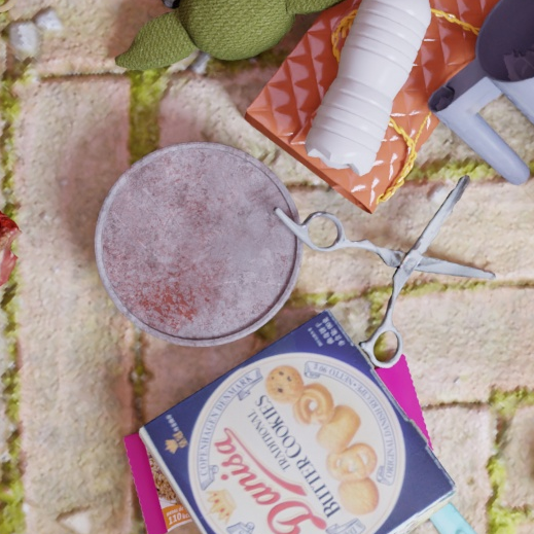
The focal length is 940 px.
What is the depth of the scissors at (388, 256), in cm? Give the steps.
Opposite edges: (278, 207), (380, 368)
Real size parallel to the image plane ≈ 12.7 cm
Apparent size = sqrt((380 - 278)^2 + (368 - 207)^2) = 191 px
Depth = focal length * real size / apparent size = 940 * 12.7 / 191 = 62.5 cm
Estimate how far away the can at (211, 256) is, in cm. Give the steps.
Opposite edges: (94, 245), (302, 245)
Real size parallel to the image plane ≈ 13.6 cm
Apparent size = 302 - 94 = 208 px
Depth = focal length * real size / apparent size = 940 * 13.6 / 208 = 61.5 cm
